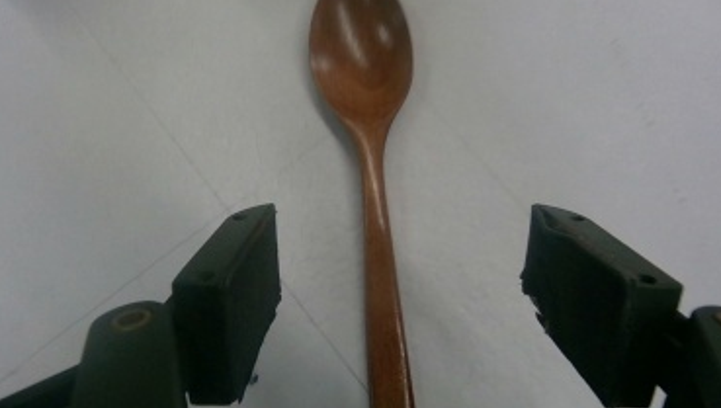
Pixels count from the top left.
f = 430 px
(1) The spoon at (372,153) — depth? No need to be exact.
Solution: ~17 cm
(2) For this image, determine the depth of point (180,170). No need to be exact.
Solution: ~17 cm
(3) Work out how far point (647,151) is from the spoon at (372,153). No need to be exact.
Solution: ~12 cm
(4) Now determine: point (196,385) or point (647,151), which is farther from the camera?
Solution: point (647,151)
